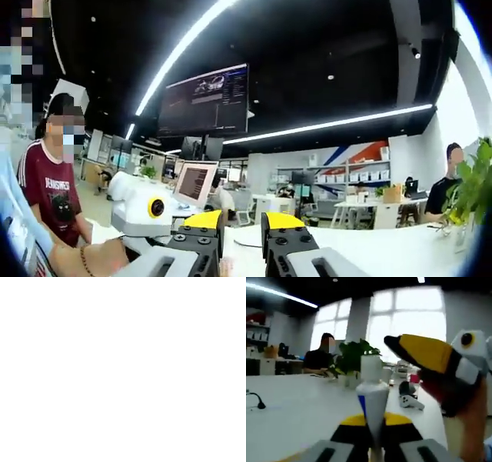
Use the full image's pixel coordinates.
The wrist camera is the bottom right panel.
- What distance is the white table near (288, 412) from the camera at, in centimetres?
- 34.4 centimetres
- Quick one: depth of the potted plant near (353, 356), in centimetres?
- 85.7 centimetres
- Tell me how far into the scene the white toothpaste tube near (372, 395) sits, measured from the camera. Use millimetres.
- 84 millimetres
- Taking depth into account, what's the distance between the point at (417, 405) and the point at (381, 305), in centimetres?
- 266.0 centimetres
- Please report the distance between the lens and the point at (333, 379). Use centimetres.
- 108.8 centimetres
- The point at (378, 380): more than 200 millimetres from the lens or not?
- nope
